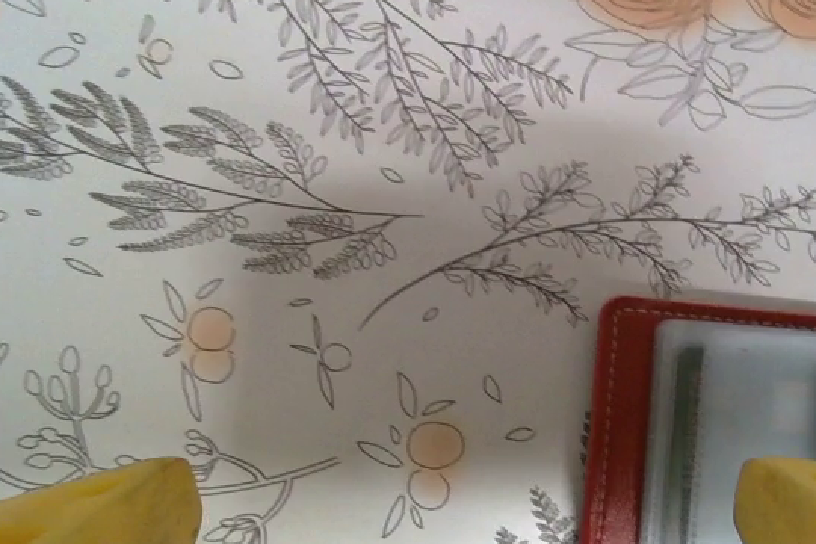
Is the card holder @ (612, 461) less than 37 millimeters from the gripper's fingertips?
(A) Yes
(B) No
Answer: (B) No
